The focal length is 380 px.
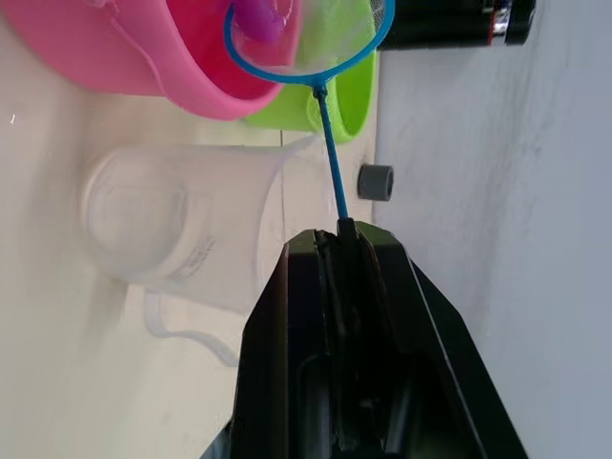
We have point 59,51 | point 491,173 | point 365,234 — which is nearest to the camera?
point 365,234

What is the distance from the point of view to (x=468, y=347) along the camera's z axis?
0.199 feet

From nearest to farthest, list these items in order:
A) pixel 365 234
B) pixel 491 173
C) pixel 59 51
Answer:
pixel 365 234, pixel 59 51, pixel 491 173

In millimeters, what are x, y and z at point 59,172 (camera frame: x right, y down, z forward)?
(-122, -26, 183)

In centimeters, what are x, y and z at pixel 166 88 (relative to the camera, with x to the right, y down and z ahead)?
(-5.1, -5.0, 13.7)

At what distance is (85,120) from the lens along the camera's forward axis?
0.190 m

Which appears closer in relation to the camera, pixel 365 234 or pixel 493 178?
pixel 365 234

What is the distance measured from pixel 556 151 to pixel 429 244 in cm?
26.7

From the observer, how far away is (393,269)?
0.221 feet

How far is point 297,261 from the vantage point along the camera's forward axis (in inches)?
2.78

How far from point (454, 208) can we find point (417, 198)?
71mm

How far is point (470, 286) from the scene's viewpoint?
735mm

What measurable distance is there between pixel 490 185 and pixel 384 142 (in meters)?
0.205

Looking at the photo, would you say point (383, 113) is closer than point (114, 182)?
No

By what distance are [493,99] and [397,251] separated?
66.0 centimetres

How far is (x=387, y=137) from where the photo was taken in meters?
0.712

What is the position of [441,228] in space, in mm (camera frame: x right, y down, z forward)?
(263, 4, 727)

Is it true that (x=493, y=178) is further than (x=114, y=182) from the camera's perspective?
Yes

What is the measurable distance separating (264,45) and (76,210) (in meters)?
0.128

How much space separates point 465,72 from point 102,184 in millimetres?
613

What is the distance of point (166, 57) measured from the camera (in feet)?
0.405

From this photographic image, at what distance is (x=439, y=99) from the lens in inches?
25.76

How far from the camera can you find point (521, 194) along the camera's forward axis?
64.9 centimetres
